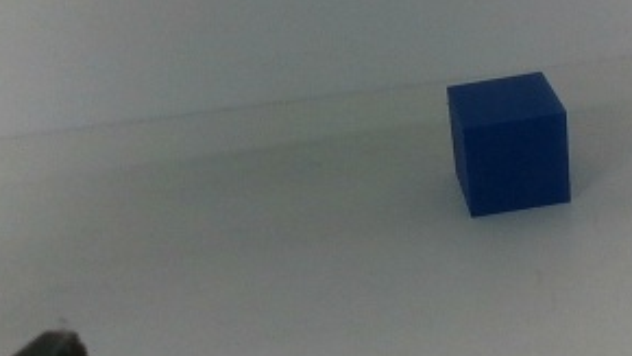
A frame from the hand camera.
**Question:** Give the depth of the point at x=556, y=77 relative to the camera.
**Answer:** I'd estimate 629 mm.

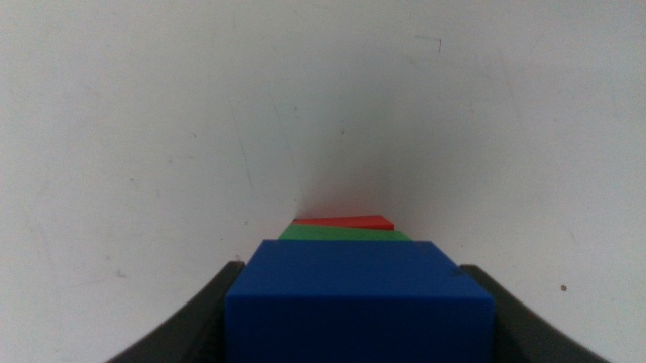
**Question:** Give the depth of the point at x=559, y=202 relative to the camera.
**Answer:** I'd estimate 265 mm.

